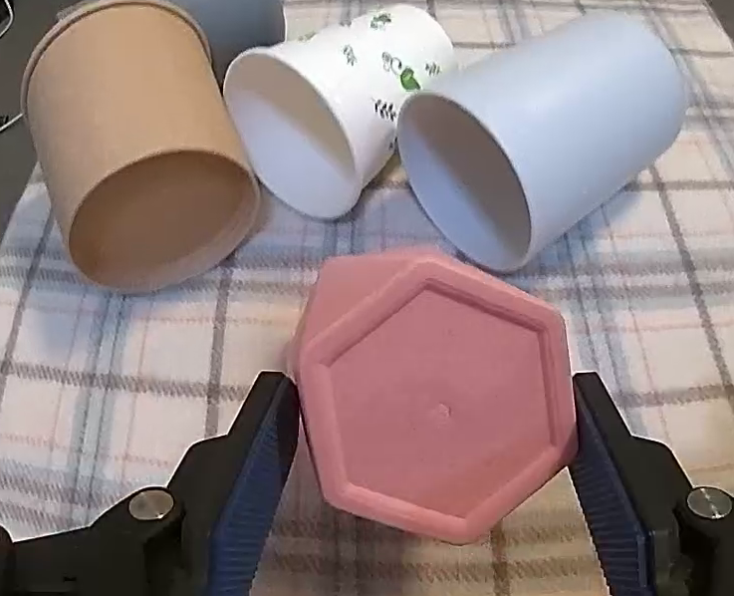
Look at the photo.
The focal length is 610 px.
<question>Give me the range from the camera to the surface at column 557, row 250. Give it in centimetres.</question>
<answer>23.4 cm.</answer>
<question>Where along the depth axis is the surface at column 559, row 63, counting from the camera? Give it in centimetres.</question>
<answer>19.5 cm.</answer>
<question>Depth estimate for the surface at column 331, row 166, please. Give it in centimetres.</question>
<answer>22.4 cm.</answer>
<question>Distance of the surface at column 329, row 18 from the lens? Give it in centimetres.</question>
<answer>33.3 cm.</answer>
<question>I'd like the distance from the camera to the surface at column 53, row 513. Give it in centimetres.</question>
<answer>18.9 cm.</answer>
<question>Say the depth of the surface at column 98, row 185. Give it in centimetres.</question>
<answer>17.8 cm.</answer>
